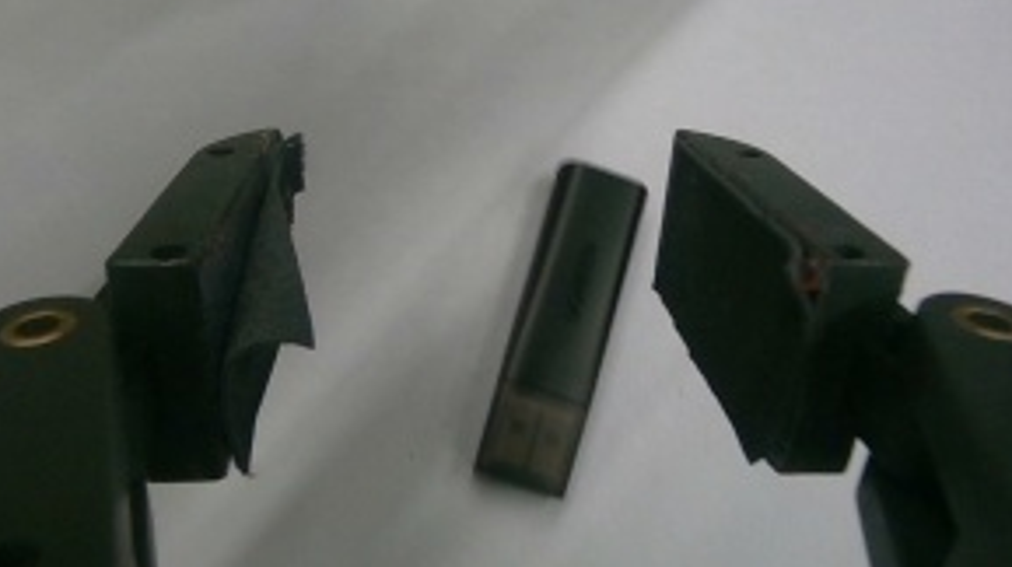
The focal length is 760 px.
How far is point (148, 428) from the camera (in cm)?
7.9
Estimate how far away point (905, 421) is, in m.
0.071
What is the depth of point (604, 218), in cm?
14.6
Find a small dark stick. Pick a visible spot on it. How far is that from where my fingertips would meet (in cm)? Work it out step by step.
Where the fingertips would meet: at (475, 205), depth ~ 10.8 cm
Small dark stick: at (558, 327), depth ~ 13.8 cm
Forward = object depth - fingertip depth = 13.8 - 10.8 = 3.0 cm
Right of the fingertips ~ 1.7 cm
Down from the fingertips ~ 2.1 cm
Straight-line distance = sqrt(forward**2 + right**2 + down**2) = sqrt(3.0**2 + 1.7**2 + 2.1**2) = 4.0 cm
